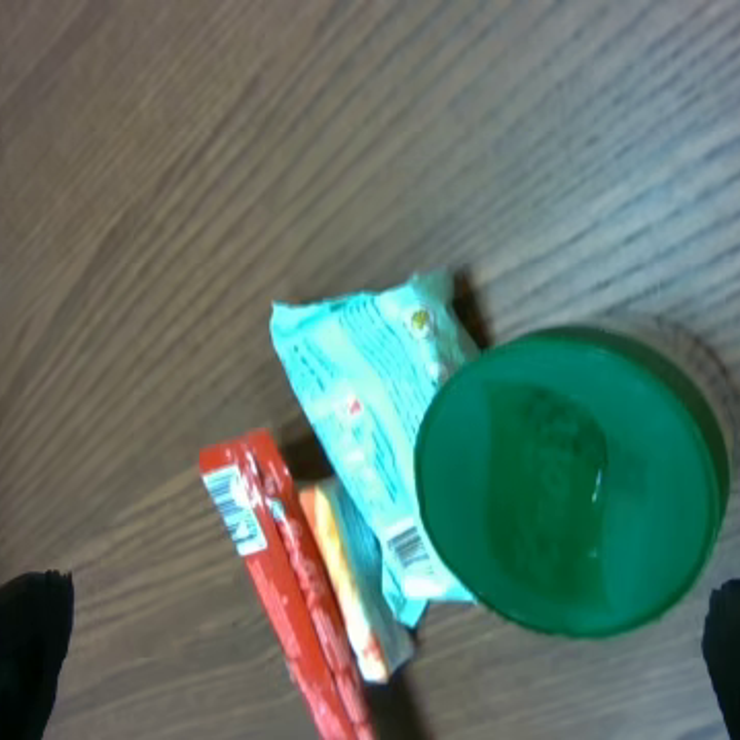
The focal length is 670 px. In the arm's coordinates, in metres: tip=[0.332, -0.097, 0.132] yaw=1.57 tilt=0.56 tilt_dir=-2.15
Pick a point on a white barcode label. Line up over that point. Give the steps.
White barcode label: at (225, 484)
Spot straight below the gripper: (513, 498)
Offset right in the picture ≈ -0.125 m
Offset up in the picture ≈ -0.029 m, after correcting for the viewing angle (in raw pixels, the point is above the landing spot)
Picture right, in the arm's axes = (cos(yaw), sin(yaw)) = (cos(1.57), sin(1.57)) = (0.001, 1.000)
Picture up, in the arm's axes = (-sin(yaw), cos(yaw)) = (-1.000, 0.001)
Move = offset right × picture right + offset up × picture up = -0.125 × (0.001, 1.000) + (-0.029) × (-1.000, 0.001) = (0.029, -0.125) m
Goal = tip + move = (0.332, -0.097) + (0.029, -0.125) = (0.361, -0.222) m
Length of the move = √(0.029² + (-0.125)²) = 0.128 m
Already lined up (within 0.02 m)? 0.128 ≥ 0.02, so no
